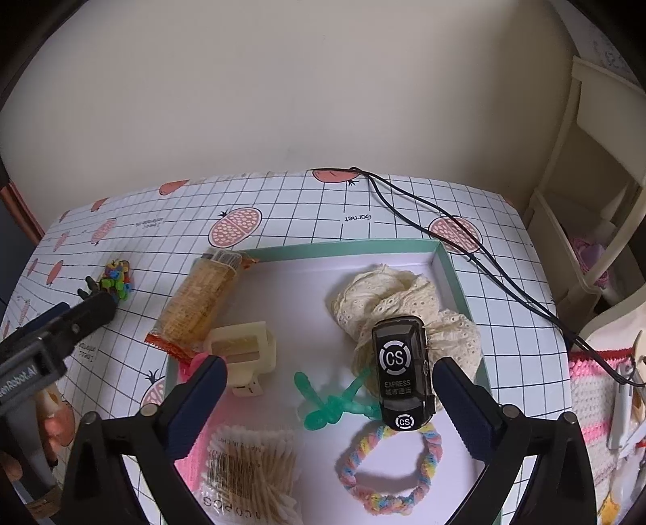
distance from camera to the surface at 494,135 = 26.6 centimetres
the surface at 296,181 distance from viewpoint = 31.8 centimetres
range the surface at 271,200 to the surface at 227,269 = 15.9 centimetres
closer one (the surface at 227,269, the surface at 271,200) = the surface at 227,269
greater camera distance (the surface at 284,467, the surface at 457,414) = the surface at 284,467
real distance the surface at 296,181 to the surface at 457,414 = 32.2 centimetres
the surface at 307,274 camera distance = 22.5 centimetres
